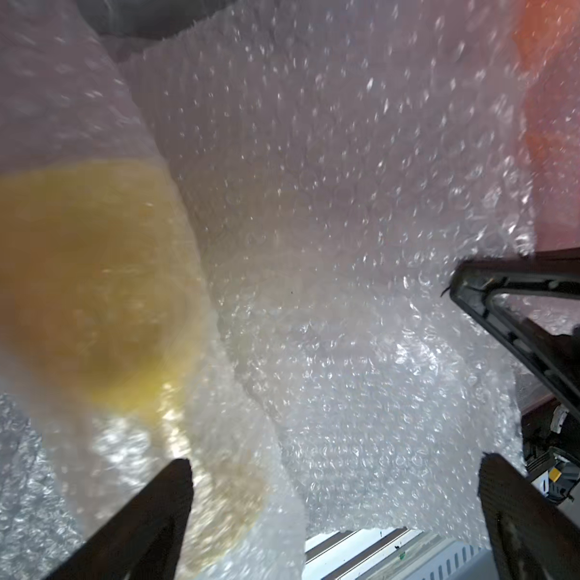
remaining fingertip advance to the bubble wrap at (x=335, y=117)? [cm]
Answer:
7.7 cm
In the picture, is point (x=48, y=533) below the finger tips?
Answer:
yes
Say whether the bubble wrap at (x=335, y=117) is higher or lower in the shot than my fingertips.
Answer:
higher
